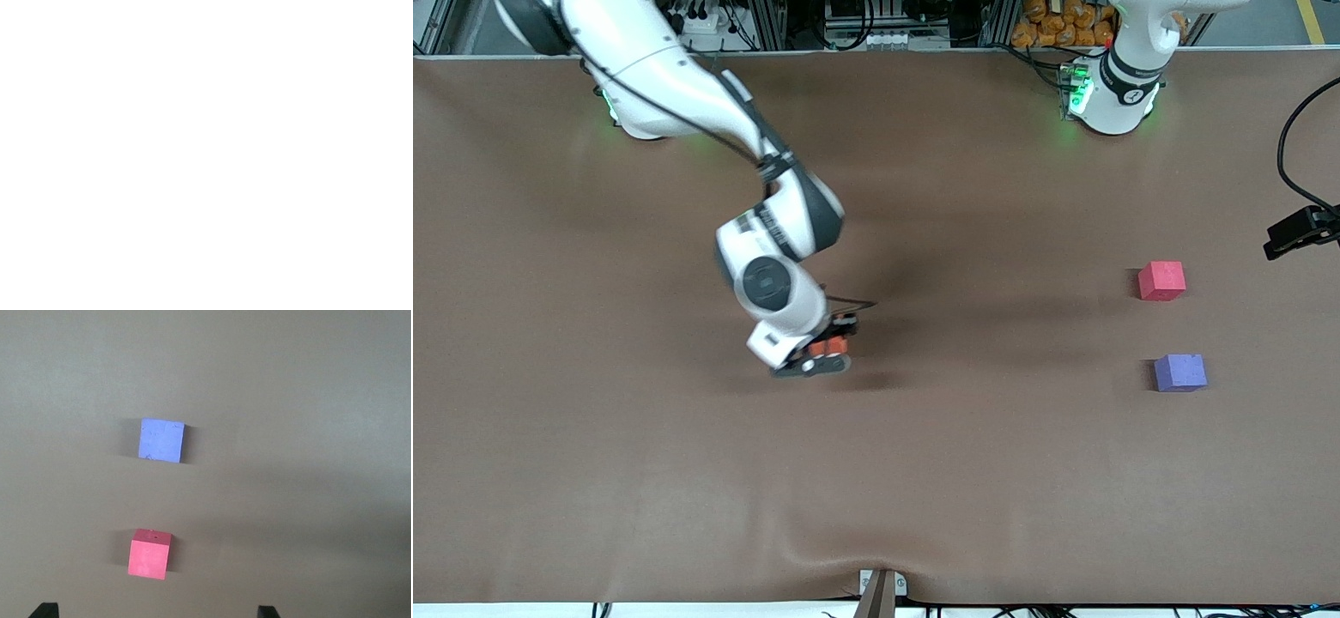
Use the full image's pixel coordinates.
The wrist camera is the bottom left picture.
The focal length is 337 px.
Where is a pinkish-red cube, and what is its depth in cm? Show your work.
Pixel: (149, 554)
Edge pixels: (145, 576), (153, 530)
Size in the image = √((153 - 145)² + (576 - 530)²) = 47 px
Physical size ≈ 7.8 cm
Depth = focal length × physical size / size in the image = 337 × 7.8 / 47 = 55.9 cm
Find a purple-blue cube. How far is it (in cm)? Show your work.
Pixel: (161, 441)
Edge pixels: (140, 437), (183, 443)
Size in the image = √((183 - 140)² + (443 - 437)²) = 43 px
Physical size ≈ 6.4 cm
Depth = focal length × physical size / size in the image = 337 × 6.4 / 43 = 50.2 cm
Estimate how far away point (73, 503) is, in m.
0.574
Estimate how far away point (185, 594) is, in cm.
60.5
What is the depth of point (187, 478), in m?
0.562
